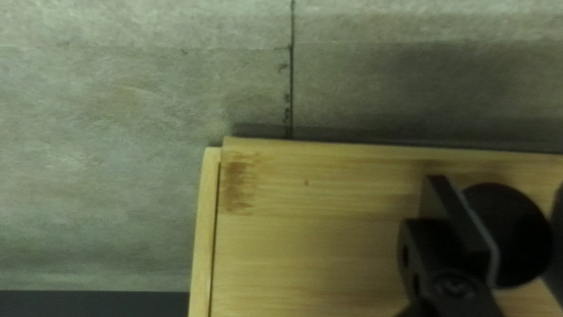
Relative to the camera, point (36,141) is deeper than point (286,270) by forty-three millimetres.
Seen from the camera, point (393,26) lies at a depth of one hundred fifty-four millimetres.
Behind point (357,266), at a greater camera distance, sits point (128,187), by seventy-eight millimetres.
Point (488,79) and point (286,270) sit about eighty-three millimetres from each other.
